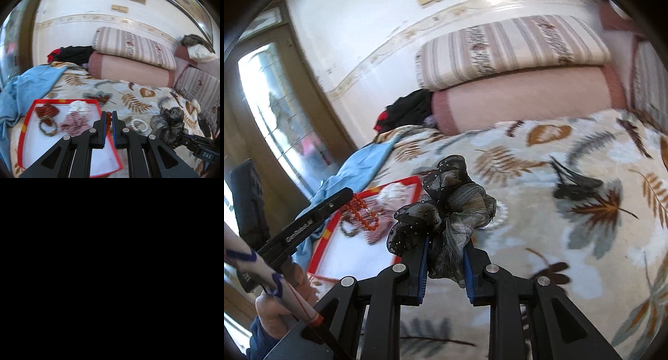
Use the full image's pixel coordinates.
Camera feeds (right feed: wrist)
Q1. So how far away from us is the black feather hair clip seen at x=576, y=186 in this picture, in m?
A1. 0.223 meters

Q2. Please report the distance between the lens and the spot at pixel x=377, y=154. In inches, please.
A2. 26.6 inches

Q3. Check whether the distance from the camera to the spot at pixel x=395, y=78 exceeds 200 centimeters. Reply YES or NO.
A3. NO

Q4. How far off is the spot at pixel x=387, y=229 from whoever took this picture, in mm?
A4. 311 millimeters

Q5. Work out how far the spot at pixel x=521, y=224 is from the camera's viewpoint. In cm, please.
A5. 22.7 centimeters

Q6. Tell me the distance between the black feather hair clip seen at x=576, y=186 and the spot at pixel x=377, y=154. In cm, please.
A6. 69.3 centimeters

